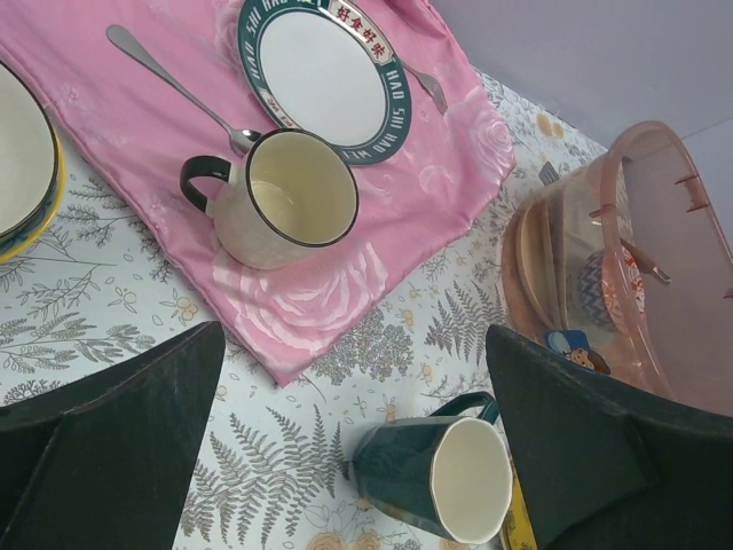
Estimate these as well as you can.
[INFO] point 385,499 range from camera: 33.9 centimeters
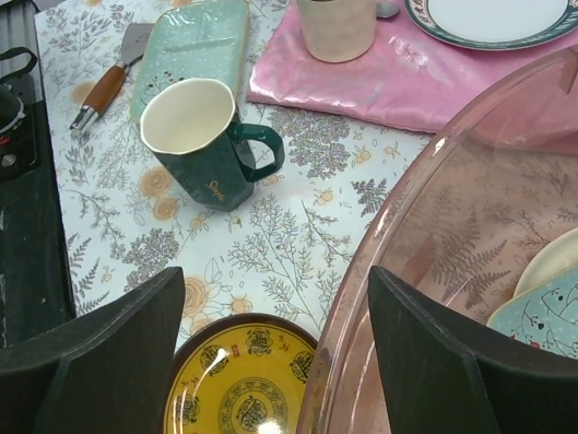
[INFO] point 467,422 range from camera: 7.1 centimeters
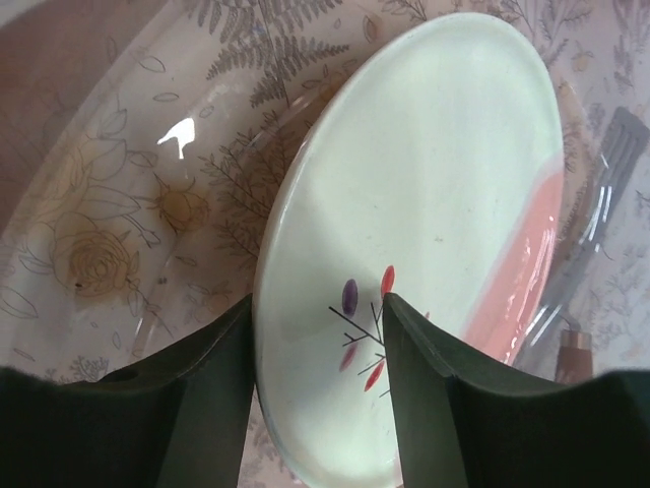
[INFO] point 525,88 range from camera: 19.0 centimeters
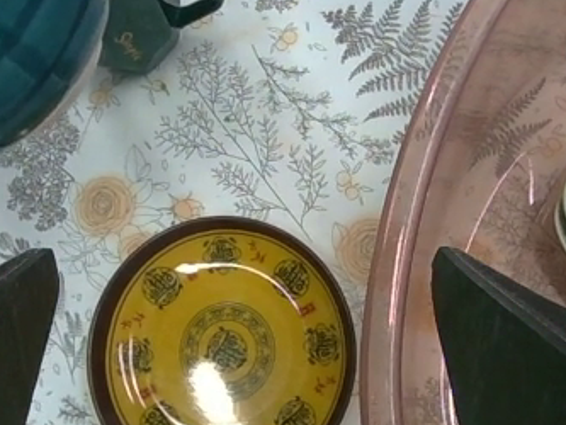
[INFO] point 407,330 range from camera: 38.1 centimeters
